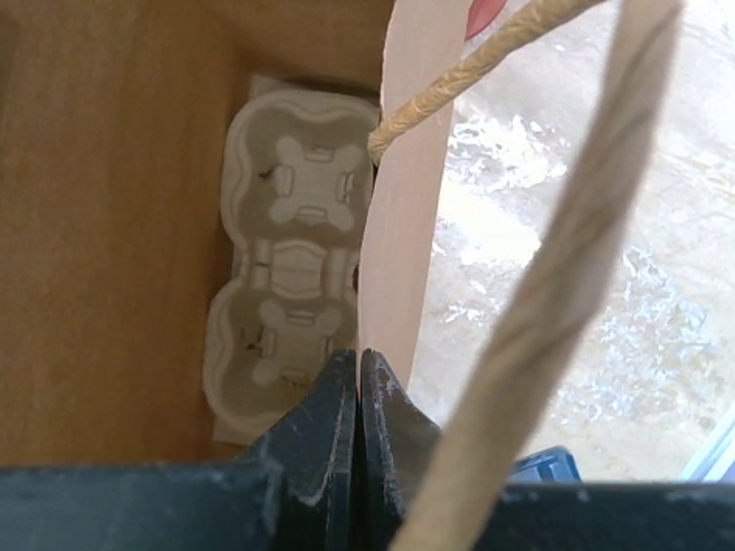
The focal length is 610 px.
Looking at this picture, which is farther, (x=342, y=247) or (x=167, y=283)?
(x=342, y=247)

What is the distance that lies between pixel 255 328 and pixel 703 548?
29.9cm

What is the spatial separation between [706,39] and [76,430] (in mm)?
424

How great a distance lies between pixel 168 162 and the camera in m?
0.258

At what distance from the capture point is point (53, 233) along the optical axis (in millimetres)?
187

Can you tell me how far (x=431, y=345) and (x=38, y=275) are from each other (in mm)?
280

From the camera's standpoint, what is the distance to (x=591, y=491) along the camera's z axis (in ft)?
0.108

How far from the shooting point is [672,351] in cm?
41.2

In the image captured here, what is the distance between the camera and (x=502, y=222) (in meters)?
0.410

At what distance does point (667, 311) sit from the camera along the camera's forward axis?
0.410 m

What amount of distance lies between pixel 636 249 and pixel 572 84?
0.383 feet

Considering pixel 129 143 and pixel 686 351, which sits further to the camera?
pixel 686 351

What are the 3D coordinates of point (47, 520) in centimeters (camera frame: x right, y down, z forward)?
(-1.7, 1.3, 3.2)

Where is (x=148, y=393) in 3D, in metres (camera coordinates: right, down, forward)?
(-0.094, 0.051, 0.259)

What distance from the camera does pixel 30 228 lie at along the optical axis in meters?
0.176

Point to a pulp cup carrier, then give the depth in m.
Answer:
(285, 273), 0.320 m

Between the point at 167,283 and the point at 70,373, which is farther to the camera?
the point at 167,283

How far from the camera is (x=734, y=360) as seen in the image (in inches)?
16.20
